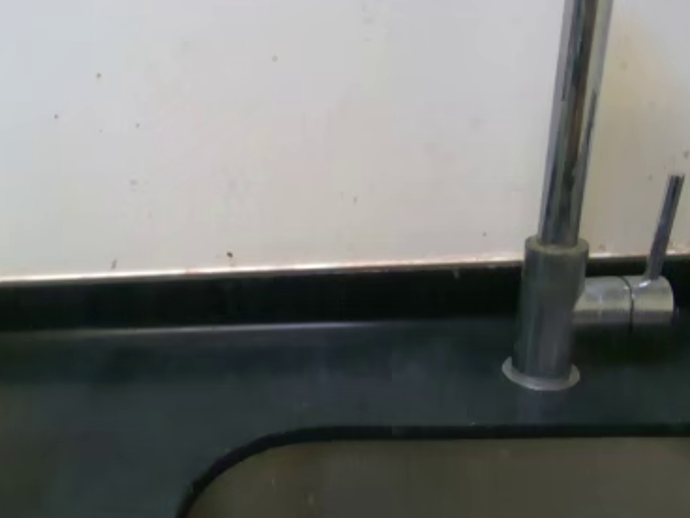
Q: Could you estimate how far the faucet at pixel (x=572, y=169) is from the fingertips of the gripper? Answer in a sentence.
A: Distance from the claw tips to the faucet at pixel (x=572, y=169) is estimated at 35.7 centimeters.
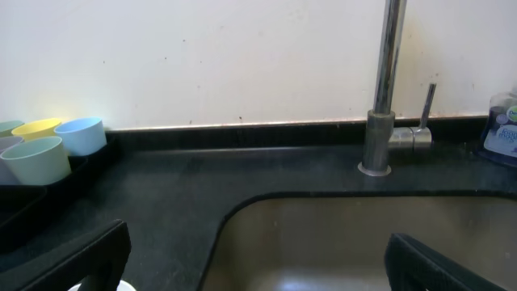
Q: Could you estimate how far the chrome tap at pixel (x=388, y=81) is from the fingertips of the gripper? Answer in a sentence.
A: Distance from the claw tips to the chrome tap at pixel (x=388, y=81) is estimated at 35.6 centimeters.
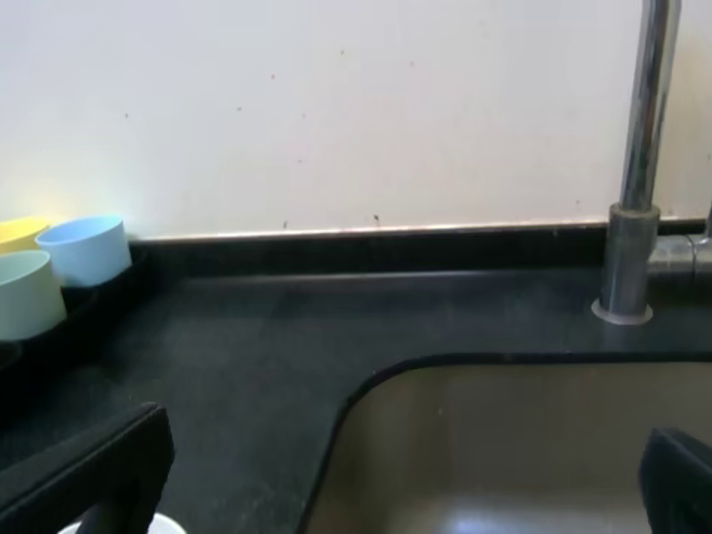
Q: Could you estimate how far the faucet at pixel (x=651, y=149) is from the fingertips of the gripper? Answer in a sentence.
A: Distance from the claw tips to the faucet at pixel (x=651, y=149) is estimated at 35.9 centimeters.
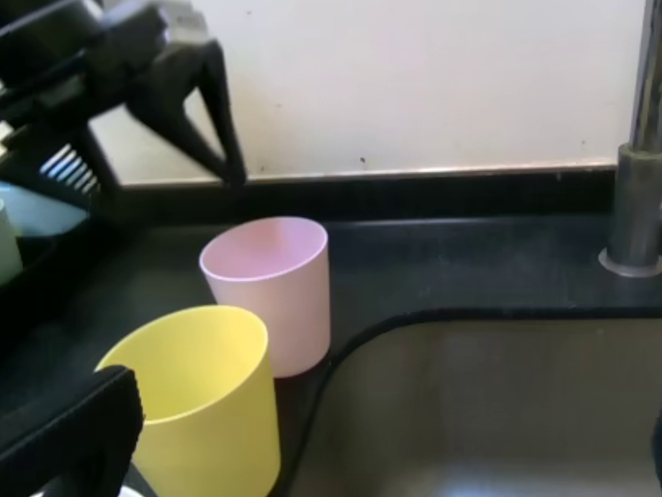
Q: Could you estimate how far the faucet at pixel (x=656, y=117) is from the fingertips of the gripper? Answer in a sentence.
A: Distance from the claw tips to the faucet at pixel (x=656, y=117) is estimated at 35.9 centimeters.
